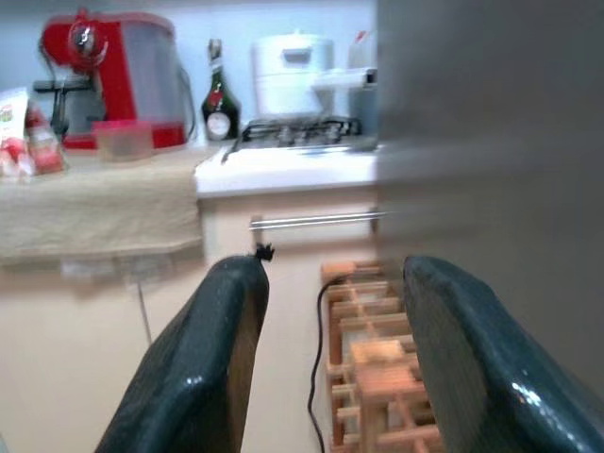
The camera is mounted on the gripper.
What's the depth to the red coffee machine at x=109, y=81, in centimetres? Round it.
approximately 83 centimetres
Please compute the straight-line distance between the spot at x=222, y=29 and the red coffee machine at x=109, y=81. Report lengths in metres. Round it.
approximately 0.29 metres
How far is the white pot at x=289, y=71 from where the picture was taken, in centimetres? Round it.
approximately 81 centimetres
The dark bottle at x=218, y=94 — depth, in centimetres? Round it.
approximately 92 centimetres
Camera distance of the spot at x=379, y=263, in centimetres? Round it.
approximately 58 centimetres
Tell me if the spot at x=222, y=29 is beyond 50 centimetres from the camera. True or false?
true
